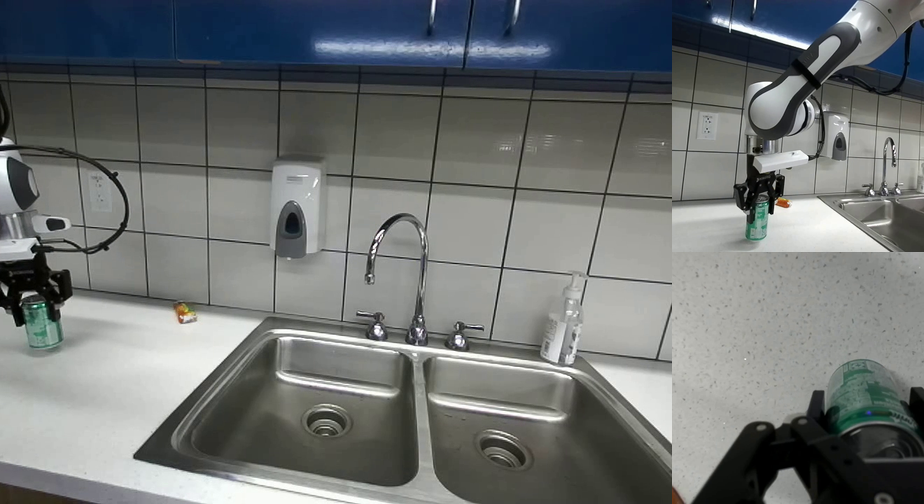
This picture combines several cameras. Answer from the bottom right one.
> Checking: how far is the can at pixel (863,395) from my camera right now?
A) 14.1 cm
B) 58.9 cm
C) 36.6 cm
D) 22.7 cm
A) 14.1 cm
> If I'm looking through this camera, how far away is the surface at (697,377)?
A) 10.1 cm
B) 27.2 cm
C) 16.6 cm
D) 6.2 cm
B) 27.2 cm
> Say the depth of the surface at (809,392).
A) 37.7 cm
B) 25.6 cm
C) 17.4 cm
B) 25.6 cm
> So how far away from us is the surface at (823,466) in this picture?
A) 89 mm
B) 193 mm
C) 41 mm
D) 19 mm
A) 89 mm
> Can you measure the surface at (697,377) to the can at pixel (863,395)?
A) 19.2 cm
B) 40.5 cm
A) 19.2 cm
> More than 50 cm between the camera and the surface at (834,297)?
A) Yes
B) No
B) No
